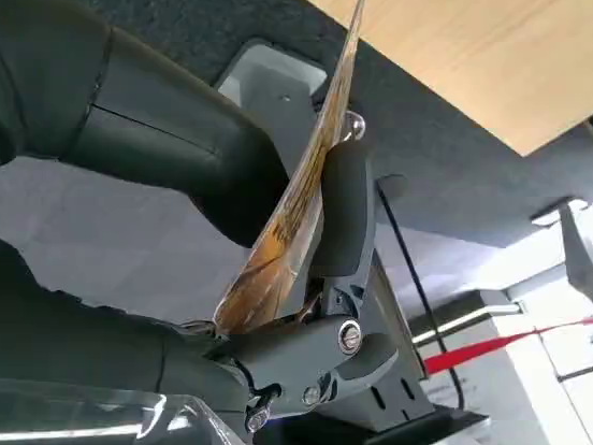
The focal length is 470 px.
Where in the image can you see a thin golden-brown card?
(300, 183)

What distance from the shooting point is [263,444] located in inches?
34.86

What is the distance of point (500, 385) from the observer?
4.64 m

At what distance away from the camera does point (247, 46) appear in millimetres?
1196

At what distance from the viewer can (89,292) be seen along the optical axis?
2305 mm

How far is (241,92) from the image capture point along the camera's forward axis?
1.32 meters

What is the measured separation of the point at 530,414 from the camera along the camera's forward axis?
14.484 ft

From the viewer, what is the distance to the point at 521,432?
4.44 m
